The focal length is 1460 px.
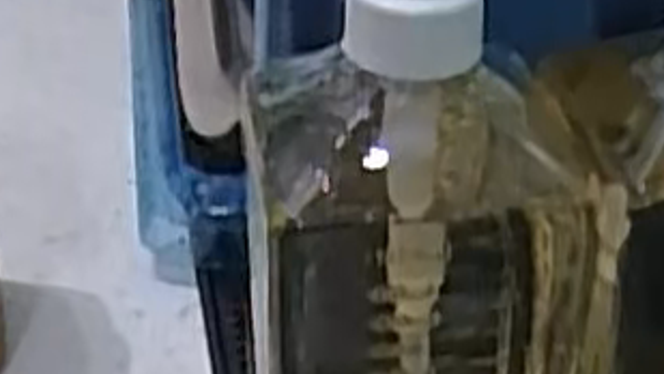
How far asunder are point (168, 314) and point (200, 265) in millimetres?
39

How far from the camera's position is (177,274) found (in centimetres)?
63.7

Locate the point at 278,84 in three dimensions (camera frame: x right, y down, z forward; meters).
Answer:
(-0.017, -0.033, 0.466)

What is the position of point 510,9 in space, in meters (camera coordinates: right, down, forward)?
(0.067, -0.066, 0.541)

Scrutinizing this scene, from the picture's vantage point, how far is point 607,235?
0.469 m

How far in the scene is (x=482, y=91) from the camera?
45.5 cm

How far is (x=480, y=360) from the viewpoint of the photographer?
19.85 inches

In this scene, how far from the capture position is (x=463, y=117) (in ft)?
1.526

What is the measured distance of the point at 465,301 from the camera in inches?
19.42

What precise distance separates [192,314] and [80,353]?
4.8cm

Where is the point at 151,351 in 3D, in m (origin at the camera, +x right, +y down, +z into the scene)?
(-0.073, 0.067, 0.606)

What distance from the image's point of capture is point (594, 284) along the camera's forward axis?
47.1cm

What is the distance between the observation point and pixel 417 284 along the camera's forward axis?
1.396 ft

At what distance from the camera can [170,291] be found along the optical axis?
2.067 feet

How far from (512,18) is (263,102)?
4.94 inches
